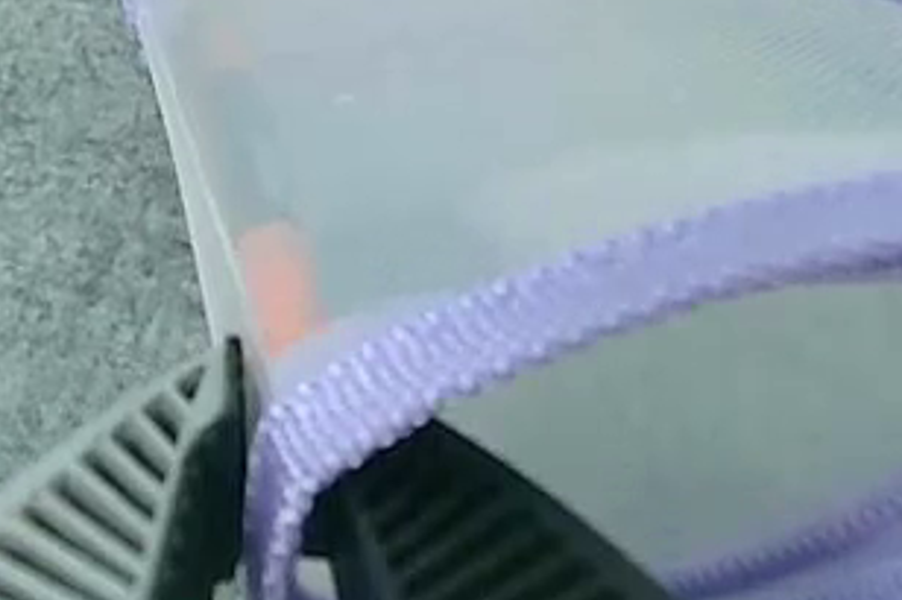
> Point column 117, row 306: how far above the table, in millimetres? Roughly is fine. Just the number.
0
